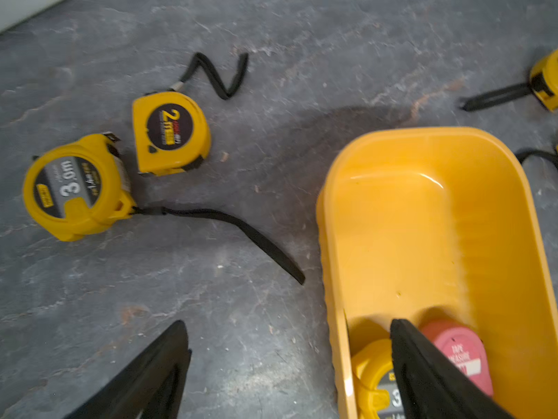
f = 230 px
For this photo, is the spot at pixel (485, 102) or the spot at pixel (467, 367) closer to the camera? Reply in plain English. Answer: Looks like the spot at pixel (467, 367).
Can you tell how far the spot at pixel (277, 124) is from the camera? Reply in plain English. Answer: Maybe 21.7 centimeters.
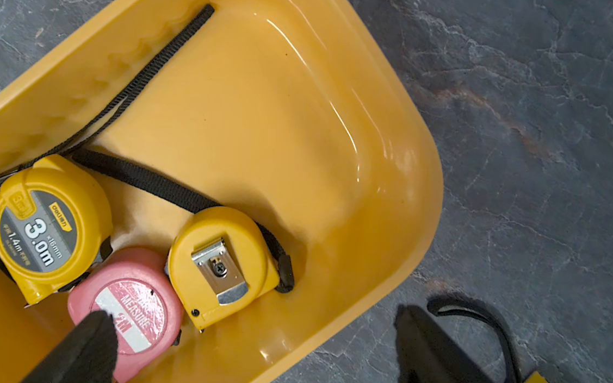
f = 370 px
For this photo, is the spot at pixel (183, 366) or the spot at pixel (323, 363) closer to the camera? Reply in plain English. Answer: Looks like the spot at pixel (183, 366).
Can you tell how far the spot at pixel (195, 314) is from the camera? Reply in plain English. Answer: Maybe 21.4 centimeters.
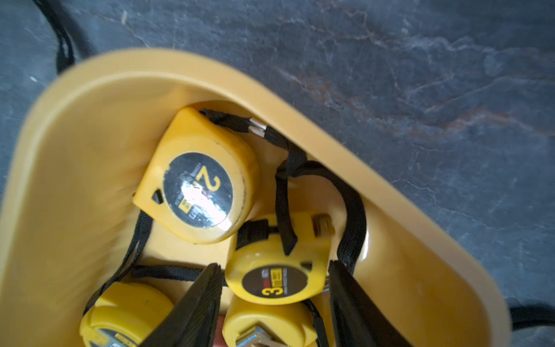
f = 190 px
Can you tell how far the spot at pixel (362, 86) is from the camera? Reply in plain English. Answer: Maybe 10.3 centimeters.
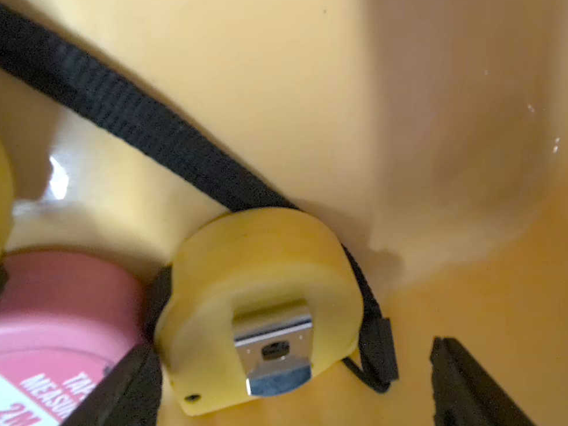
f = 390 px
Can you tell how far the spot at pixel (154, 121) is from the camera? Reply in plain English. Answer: Maybe 8.7 centimeters.
